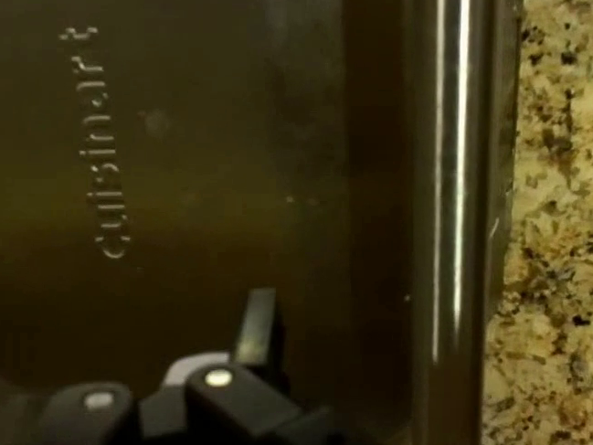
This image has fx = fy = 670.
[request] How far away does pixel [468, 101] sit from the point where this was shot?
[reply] 6 inches, roughly.
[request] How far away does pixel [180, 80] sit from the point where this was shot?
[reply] 9 inches, roughly.
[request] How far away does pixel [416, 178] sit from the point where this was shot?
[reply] 7 inches, roughly.
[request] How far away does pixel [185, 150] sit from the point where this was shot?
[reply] 9 inches, roughly.
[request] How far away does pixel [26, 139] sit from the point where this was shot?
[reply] 9 inches, roughly.
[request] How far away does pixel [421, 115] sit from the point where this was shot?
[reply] 6 inches, roughly.
